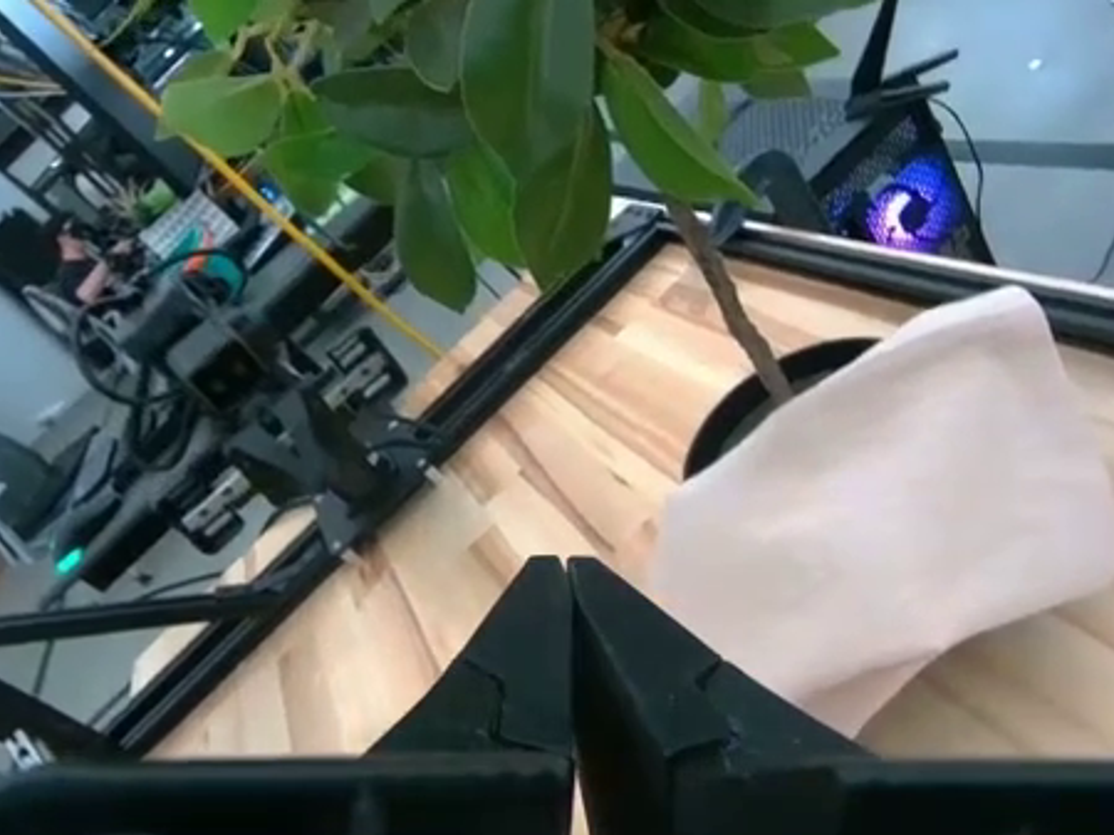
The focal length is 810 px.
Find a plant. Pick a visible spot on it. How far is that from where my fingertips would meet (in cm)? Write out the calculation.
Where the fingertips would meet: pixel (575, 590), depth ≈ 10.9 cm
Plant: pixel (402, 120), depth ≈ 19.7 cm
Forward = object depth − fingertip depth = 19.7 − 10.9 = 8.8 cm
Right of the fingertips ≈ -3.4 cm
Down from the fingertips ≈ -10.0 cm
Total distance = √(forward² + right² + down²) = √(8.8² + (-3.4)² + (-10.0)²) = 13.7 cm
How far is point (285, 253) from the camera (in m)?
1.105
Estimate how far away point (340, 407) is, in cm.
55.3
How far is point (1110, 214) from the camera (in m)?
1.566
